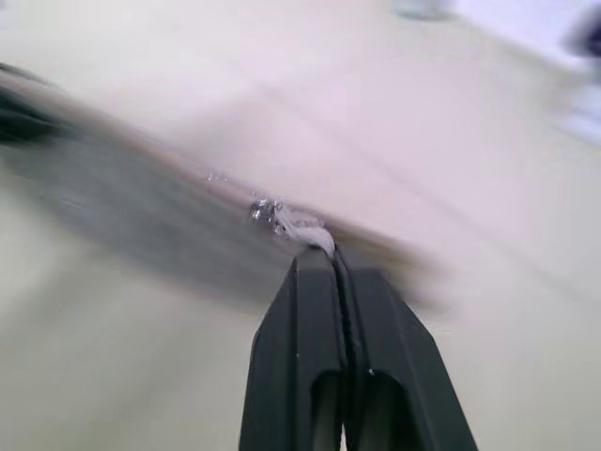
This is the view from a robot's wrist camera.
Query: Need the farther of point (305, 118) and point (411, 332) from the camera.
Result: Point (305, 118).
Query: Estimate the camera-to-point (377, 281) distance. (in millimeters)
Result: 75mm from the camera.
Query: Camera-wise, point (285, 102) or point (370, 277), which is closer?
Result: I'd say point (370, 277).
